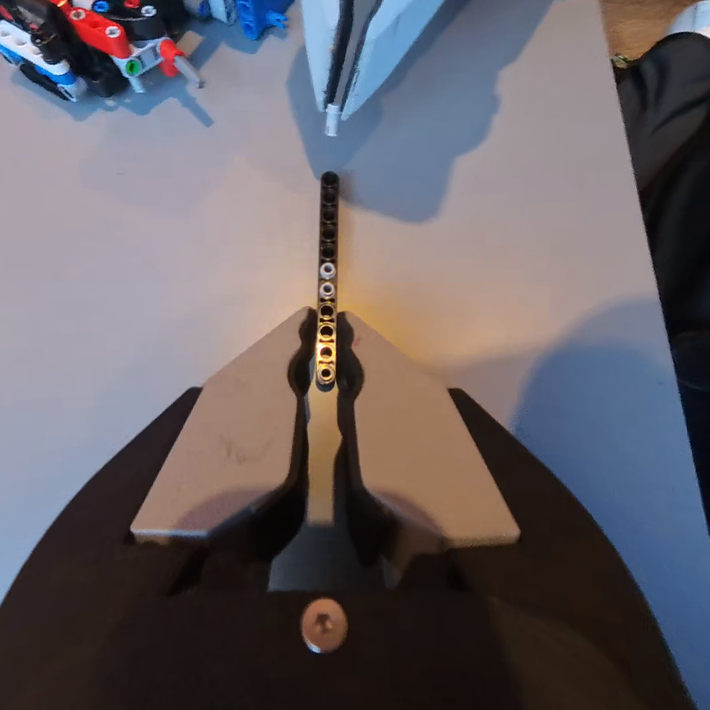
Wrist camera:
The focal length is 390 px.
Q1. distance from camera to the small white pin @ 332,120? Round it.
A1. 14 cm

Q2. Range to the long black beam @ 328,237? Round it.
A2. 16 cm

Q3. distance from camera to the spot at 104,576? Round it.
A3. 6 cm

